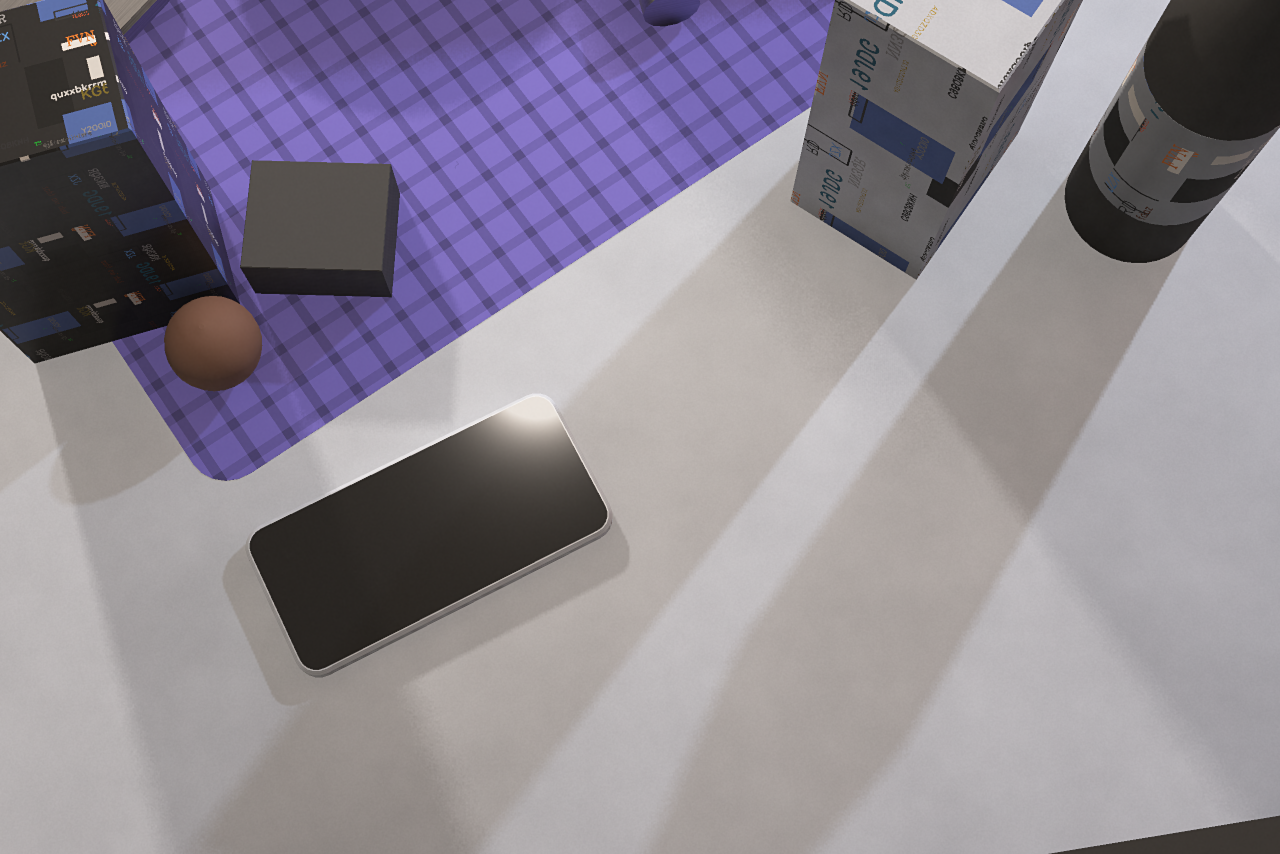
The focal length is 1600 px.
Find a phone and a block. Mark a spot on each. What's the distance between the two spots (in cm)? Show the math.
Phone: at (427, 534), depth ≈ 65.8 cm
Block: at (321, 228), depth ≈ 67.5 cm
Gap across the image ≈ 13.7 cm
Depth gap = 67.5 - 65.8 = 1.7 cm
Straight-line distance = √(gap across the image² + depth gap²) = √(13.7² + 1.7²) = 13.8 cm
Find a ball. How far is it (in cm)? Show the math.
Location: (213, 343)
Edges: (164, 343), (261, 343)
Size in pixels = 261 - 164 = 97 px
Actual size ≈ 3.9 cm
Depth = focal length × actual size / size in pixels = 1600 × 3.9 / 97 = 64.3 cm
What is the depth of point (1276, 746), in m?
0.642
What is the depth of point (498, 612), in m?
0.657
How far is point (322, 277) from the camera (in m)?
0.678
